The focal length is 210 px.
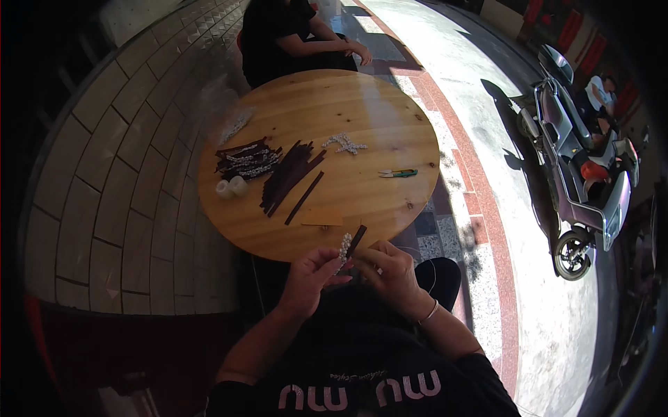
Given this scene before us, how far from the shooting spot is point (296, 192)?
1.676 feet

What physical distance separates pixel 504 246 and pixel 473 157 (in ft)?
2.040

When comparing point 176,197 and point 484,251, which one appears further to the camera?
point 484,251

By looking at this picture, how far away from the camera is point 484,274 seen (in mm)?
952

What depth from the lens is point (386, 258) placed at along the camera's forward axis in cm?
27.9

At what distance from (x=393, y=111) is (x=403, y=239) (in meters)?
0.586

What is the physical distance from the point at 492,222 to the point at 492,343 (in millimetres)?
715

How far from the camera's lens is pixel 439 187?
107.2 centimetres

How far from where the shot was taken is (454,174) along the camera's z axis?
114.0cm

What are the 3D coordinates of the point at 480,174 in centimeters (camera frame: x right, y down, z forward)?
(89.2, -35.9, 114.4)

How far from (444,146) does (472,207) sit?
452 mm

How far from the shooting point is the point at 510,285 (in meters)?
0.937

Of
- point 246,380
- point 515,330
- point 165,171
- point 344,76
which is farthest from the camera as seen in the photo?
point 515,330

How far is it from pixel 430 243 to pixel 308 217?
2.403 feet

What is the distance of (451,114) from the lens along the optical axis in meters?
1.344

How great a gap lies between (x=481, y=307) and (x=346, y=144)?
40.65 inches

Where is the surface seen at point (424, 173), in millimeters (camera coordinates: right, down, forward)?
(216, -152, 529)

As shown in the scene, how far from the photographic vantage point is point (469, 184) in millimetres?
1121

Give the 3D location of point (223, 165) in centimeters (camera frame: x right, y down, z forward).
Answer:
(-34.5, -18.4, 52.5)

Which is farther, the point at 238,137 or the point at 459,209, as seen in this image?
the point at 459,209

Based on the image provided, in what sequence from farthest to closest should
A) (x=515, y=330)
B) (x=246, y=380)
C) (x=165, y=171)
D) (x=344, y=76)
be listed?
1. (x=515, y=330)
2. (x=344, y=76)
3. (x=165, y=171)
4. (x=246, y=380)

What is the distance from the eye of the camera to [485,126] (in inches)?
57.19
